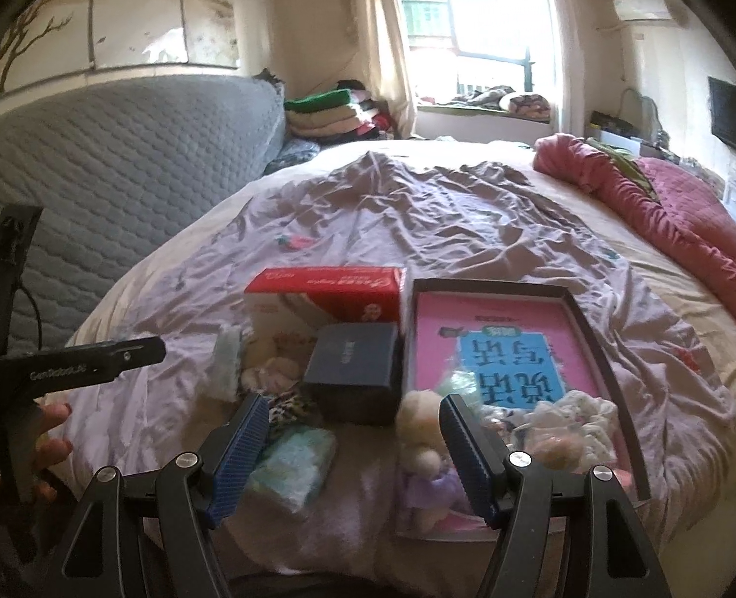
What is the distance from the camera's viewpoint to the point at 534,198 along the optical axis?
653mm

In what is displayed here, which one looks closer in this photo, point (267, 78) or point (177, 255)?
point (177, 255)

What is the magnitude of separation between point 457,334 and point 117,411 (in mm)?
426

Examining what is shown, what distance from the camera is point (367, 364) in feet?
0.804

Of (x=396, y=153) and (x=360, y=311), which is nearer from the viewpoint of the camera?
(x=360, y=311)

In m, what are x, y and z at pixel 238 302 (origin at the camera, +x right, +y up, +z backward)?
(-0.190, -0.003, -0.420)

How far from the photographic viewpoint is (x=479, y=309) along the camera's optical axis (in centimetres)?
36.2

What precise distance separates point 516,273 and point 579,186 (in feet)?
2.515

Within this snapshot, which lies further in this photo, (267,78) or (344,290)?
(267,78)

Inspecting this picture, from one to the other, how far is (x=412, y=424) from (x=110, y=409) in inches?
14.56

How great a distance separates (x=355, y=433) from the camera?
255 millimetres

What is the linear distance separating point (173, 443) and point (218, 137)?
3.666 feet

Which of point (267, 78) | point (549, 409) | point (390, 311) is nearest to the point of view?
point (549, 409)

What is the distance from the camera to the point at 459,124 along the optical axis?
2440mm

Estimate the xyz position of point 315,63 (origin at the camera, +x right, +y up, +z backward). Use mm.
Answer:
(-432, 2117, -2075)

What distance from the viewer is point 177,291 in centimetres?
45.3

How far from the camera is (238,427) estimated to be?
0.086m

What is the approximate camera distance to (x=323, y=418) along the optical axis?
26.6 cm

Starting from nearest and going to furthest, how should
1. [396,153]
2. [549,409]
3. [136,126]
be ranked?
[549,409] < [136,126] < [396,153]

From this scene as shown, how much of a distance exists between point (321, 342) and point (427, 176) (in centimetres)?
73.9

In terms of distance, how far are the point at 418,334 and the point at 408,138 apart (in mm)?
2390

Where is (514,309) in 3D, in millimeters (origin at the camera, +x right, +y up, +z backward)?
(188, -11, -357)

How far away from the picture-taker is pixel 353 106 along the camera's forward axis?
5.381 ft
